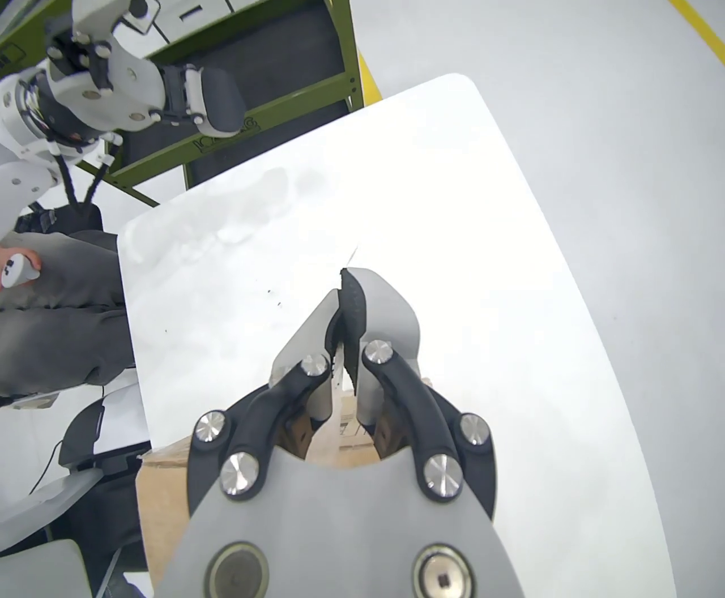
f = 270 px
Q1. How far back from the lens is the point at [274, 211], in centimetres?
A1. It's roughly 38.0 cm from the lens.

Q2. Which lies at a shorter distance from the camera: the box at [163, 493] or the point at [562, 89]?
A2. Should be the box at [163, 493].

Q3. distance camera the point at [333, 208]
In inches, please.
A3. It's 14.3 in away.

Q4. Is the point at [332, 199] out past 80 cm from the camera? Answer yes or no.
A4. no

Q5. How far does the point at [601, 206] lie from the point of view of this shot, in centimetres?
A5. Roughly 81.6 cm.

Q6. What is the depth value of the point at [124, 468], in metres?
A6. Somewhere near 0.633 m.

